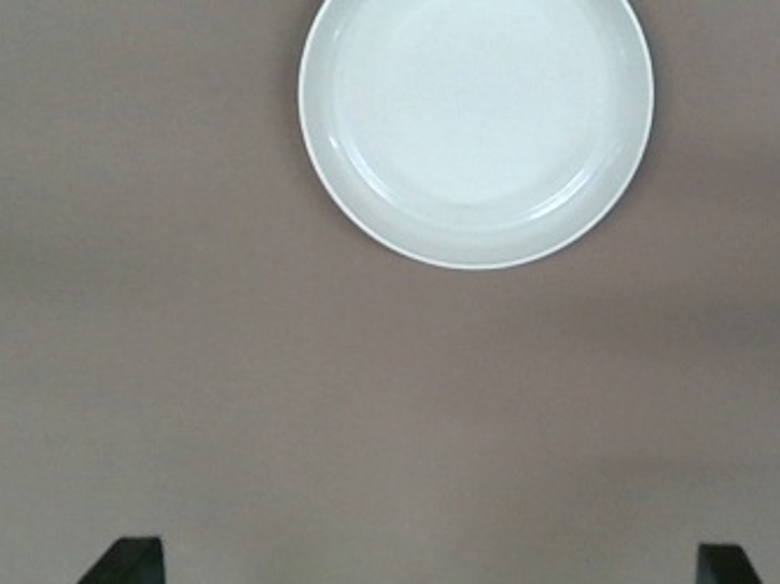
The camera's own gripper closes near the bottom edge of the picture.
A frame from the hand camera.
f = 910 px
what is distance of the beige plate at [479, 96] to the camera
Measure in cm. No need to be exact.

52 cm

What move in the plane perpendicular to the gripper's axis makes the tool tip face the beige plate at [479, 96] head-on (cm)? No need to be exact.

right: 0 cm and up: 10 cm

